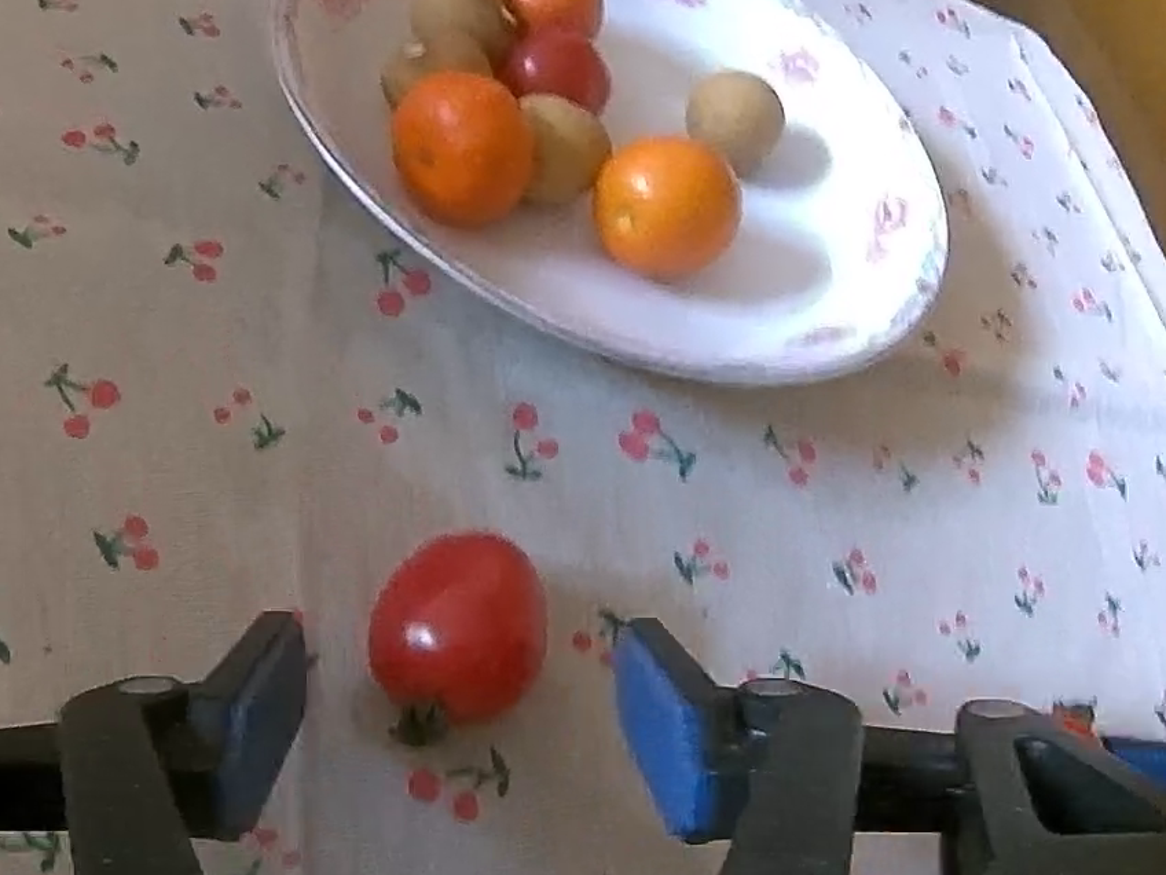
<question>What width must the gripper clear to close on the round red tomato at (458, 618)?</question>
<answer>3.2 cm</answer>
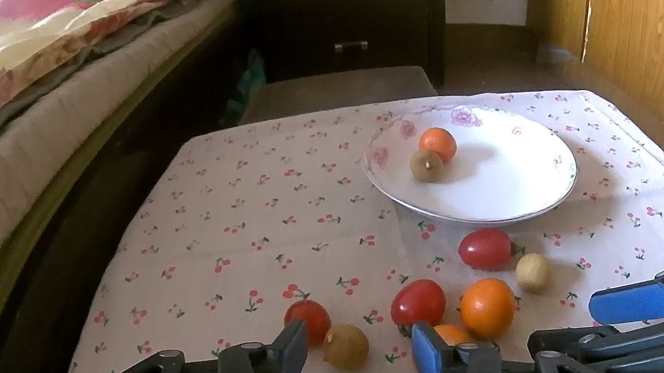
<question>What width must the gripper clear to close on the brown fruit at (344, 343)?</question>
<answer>2.4 cm</answer>
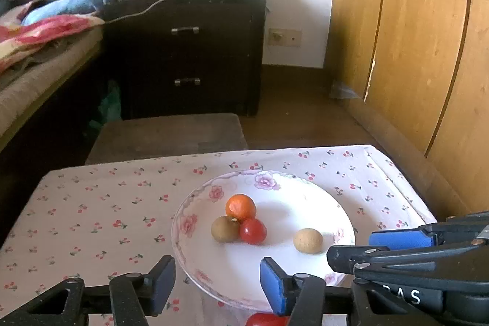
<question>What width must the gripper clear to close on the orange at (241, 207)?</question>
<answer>3.2 cm</answer>
